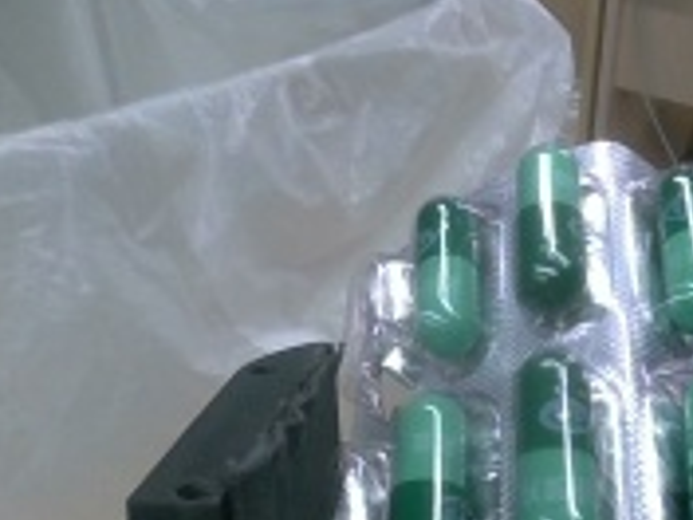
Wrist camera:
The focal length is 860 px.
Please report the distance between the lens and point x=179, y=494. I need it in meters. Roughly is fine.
about 0.07 meters

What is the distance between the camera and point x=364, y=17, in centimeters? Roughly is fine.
about 27 centimeters

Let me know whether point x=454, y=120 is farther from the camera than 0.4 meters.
no

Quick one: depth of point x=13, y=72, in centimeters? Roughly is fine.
about 31 centimeters

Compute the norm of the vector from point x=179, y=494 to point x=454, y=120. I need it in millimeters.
about 141 millimeters

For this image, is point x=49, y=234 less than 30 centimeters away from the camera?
yes

